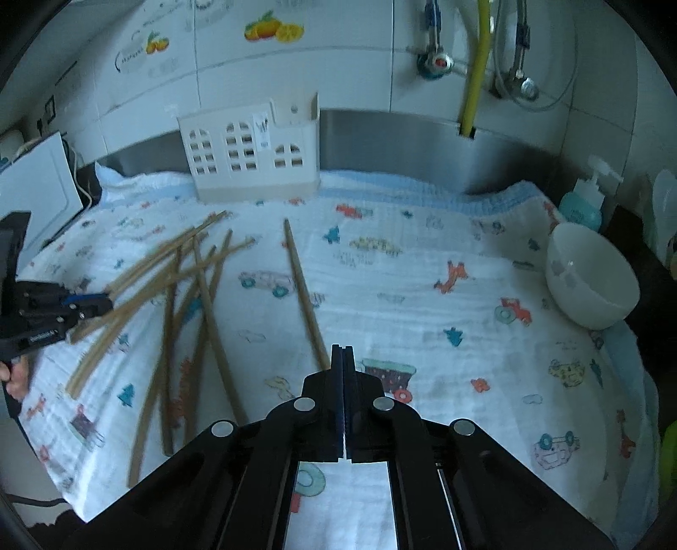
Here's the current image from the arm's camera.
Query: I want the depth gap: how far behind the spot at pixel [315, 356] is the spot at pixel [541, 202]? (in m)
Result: by 0.069 m
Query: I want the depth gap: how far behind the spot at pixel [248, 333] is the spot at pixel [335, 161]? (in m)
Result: by 0.196 m
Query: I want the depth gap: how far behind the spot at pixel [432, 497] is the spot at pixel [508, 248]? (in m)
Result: by 0.219 m
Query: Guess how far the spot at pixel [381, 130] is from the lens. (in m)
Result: It's about 0.333 m away.
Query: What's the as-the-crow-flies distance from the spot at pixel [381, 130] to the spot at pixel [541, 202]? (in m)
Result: It's about 0.248 m.
